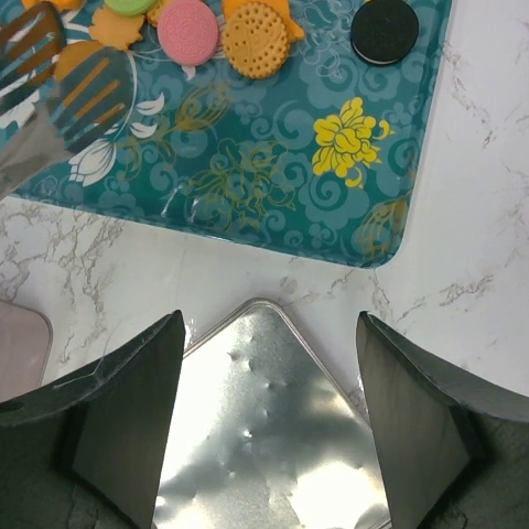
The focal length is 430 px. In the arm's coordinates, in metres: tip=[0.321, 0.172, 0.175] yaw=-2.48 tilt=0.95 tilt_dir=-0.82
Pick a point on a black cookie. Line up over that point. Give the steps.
Black cookie: pixel (384, 24)
Going straight down, the gripper lands at: (299, 313)
Error right in the image ≈ 0.064 m
Error up in the image ≈ 0.199 m
Image right, in the arm's axes = (cos(yaw), sin(yaw)) = (cos(-2.48), sin(-2.48)) = (-0.789, -0.614)
Image up, in the arm's axes = (-sin(yaw), cos(yaw)) = (0.614, -0.789)
Move = error right × image right + error up × image up = 0.064 × (-0.789, -0.614) + 0.199 × (0.614, -0.789) = (0.072, -0.196) m
Goal = tip + move = (0.321, 0.172) + (0.072, -0.196) = (0.393, -0.024) m
Length of the move = √(0.072² + (-0.196)²) = 0.209 m
Lined up before moving (within 0.02 m)? 0.209 ≥ 0.02, so no
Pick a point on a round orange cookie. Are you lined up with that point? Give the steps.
Round orange cookie: pixel (255, 39)
Going straight down, the gripper lands at: (299, 313)
Error right in the image ≈ -0.025 m
Error up in the image ≈ 0.189 m
Image right, in the arm's axes = (cos(yaw), sin(yaw)) = (cos(-2.48), sin(-2.48)) = (-0.789, -0.614)
Image up, in the arm's axes = (-sin(yaw), cos(yaw)) = (0.614, -0.789)
Move = error right × image right + error up × image up = -0.025 × (-0.789, -0.614) + 0.189 × (0.614, -0.789) = (0.136, -0.134) m
Goal = tip + move = (0.321, 0.172) + (0.136, -0.134) = (0.457, 0.038) m
Length of the move = √(0.136² + (-0.134)²) = 0.191 m
Lined up (within 0.02 m)? 0.191 ≥ 0.02, so no
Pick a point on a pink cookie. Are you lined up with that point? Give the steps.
Pink cookie: pixel (189, 30)
Going straight down, the gripper lands at: (299, 313)
Error right in the image ≈ -0.075 m
Error up in the image ≈ 0.204 m
Image right, in the arm's axes = (cos(yaw), sin(yaw)) = (cos(-2.48), sin(-2.48)) = (-0.789, -0.614)
Image up, in the arm's axes = (-sin(yaw), cos(yaw)) = (0.614, -0.789)
Move = error right × image right + error up × image up = -0.075 × (-0.789, -0.614) + 0.204 × (0.614, -0.789) = (0.184, -0.115) m
Goal = tip + move = (0.321, 0.172) + (0.184, -0.115) = (0.505, 0.057) m
Length of the move = √(0.184² + (-0.115)²) = 0.217 m
Lined up (within 0.02 m)? 0.217 ≥ 0.02, so no
